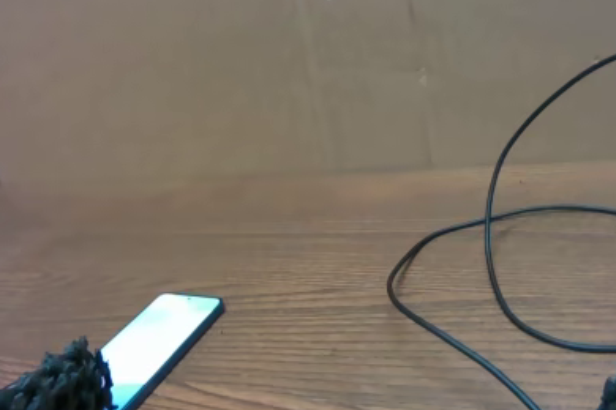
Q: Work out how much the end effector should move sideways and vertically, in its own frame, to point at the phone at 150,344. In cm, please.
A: It's 17.8 cm to the left and 21.1 cm down in the gripper's frame.
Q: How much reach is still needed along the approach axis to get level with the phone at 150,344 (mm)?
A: Around 249 mm forward.
